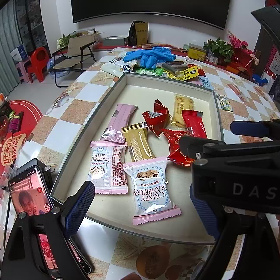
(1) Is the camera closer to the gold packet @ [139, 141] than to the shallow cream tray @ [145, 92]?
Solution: Yes.
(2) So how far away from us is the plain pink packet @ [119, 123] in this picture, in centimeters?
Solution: 20.5 centimeters.
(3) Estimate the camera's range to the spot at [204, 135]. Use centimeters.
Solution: 17.9 centimeters.
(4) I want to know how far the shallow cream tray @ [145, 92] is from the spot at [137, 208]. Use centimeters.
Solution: 23.2 centimeters.
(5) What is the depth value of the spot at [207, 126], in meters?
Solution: 0.226 meters.
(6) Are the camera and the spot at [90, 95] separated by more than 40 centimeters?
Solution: No.
